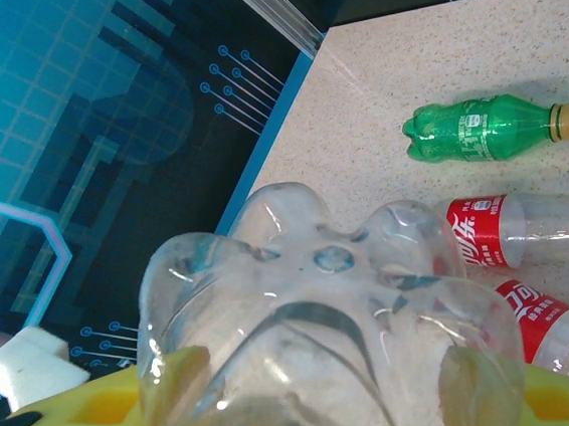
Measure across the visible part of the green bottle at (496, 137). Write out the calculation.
Physical span ≈ 5.6 cm
Opposite edges: (491, 98), (499, 160)
Span in pixels = √((499 - 491)² + (160 - 98)²) = 63 px
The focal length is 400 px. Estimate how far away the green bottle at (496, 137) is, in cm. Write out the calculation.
Depth = focal length × physical span / span in pixels = 400 × 5.6 / 63 = 35.6 cm
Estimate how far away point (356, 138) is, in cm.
55.3
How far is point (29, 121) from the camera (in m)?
0.550
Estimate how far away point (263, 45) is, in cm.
73.1
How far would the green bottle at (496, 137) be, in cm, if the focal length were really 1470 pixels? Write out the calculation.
Depth = focal length × physical span / span in pixels = 1470 × 5.6 / 63 = 130.7 cm
